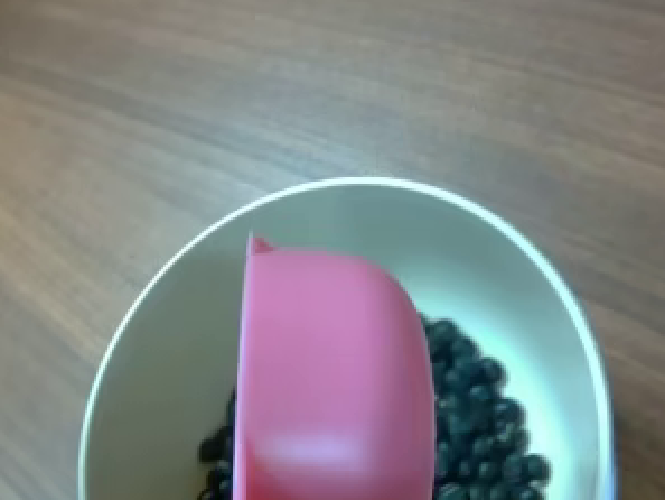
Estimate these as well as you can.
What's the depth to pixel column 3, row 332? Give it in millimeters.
431 mm
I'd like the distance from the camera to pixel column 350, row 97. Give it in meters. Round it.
0.40 m
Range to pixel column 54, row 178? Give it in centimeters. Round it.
48 cm
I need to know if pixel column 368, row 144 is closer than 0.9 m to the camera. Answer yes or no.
yes
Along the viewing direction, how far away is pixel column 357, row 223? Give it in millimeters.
264 mm
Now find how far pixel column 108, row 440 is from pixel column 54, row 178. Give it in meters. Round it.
0.28 m
